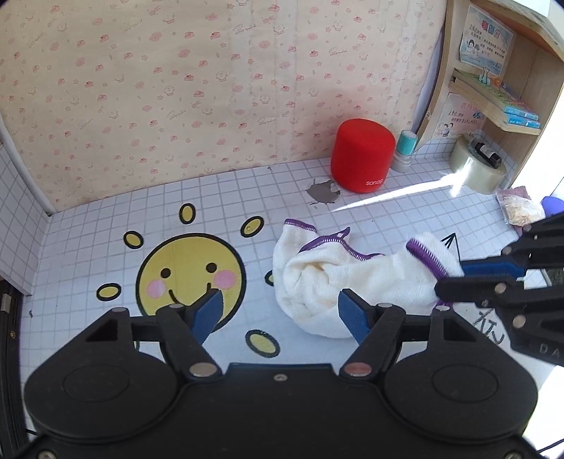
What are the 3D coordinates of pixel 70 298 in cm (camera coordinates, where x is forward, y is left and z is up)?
(21.9, 23.6, -7.6)

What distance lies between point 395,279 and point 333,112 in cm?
24.6

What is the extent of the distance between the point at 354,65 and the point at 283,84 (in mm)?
92

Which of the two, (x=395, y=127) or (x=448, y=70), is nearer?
(x=448, y=70)

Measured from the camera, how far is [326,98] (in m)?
0.290

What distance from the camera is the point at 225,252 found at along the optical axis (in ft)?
0.888

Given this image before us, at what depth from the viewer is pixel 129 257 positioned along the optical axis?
0.258m

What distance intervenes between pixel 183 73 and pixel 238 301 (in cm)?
23.6

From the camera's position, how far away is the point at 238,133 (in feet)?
1.014

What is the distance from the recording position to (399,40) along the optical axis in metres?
0.236

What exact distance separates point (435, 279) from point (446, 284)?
0.011 m

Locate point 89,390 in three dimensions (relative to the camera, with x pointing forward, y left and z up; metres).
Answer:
(0.042, 0.046, -0.039)

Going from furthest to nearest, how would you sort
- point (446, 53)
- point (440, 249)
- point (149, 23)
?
point (446, 53) → point (149, 23) → point (440, 249)

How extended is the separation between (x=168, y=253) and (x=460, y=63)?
46.3 centimetres

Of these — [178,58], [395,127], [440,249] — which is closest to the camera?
[440,249]

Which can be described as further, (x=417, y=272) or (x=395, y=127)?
(x=395, y=127)

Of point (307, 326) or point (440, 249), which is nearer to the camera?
point (440, 249)

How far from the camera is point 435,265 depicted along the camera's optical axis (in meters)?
0.134

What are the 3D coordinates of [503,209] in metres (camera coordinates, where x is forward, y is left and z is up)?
(0.297, -0.350, 0.034)

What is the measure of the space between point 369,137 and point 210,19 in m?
0.219

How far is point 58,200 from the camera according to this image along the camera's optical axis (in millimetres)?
281

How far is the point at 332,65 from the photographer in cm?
25.4

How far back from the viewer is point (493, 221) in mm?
314
